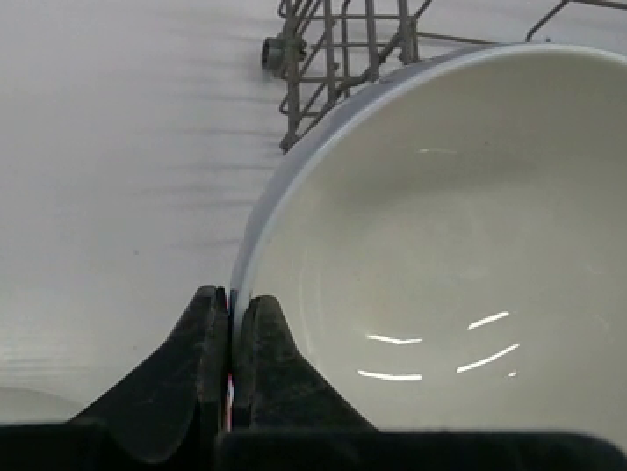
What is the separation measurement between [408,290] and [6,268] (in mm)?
359

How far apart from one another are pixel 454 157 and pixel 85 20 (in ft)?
1.43

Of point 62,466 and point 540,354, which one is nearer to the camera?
point 62,466

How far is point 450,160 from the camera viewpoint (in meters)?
0.18

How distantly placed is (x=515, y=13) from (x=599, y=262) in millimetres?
508

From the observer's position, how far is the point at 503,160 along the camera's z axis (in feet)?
0.59

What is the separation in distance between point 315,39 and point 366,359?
41.4cm

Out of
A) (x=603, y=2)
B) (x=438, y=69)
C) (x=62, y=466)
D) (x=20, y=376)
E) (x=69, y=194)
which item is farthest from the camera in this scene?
(x=603, y=2)

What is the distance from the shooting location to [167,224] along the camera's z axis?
503mm

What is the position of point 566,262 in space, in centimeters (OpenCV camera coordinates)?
(6.8, 0.7, 19.0)

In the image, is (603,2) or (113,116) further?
(603,2)

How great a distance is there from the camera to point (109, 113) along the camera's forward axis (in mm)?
512

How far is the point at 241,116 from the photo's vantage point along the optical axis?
0.54 m

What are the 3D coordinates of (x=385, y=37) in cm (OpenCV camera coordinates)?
(5.9, -16.5, 57.5)

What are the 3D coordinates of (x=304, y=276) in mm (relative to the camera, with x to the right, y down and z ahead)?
(-2, 11, 176)

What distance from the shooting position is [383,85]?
140mm

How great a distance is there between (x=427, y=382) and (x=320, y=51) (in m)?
0.41

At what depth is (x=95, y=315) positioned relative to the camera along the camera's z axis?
0.47 metres

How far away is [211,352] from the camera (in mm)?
104

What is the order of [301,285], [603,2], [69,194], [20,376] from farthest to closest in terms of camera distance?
[603,2], [69,194], [20,376], [301,285]

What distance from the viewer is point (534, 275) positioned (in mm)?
193

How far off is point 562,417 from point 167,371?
0.13 meters

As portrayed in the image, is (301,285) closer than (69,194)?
Yes
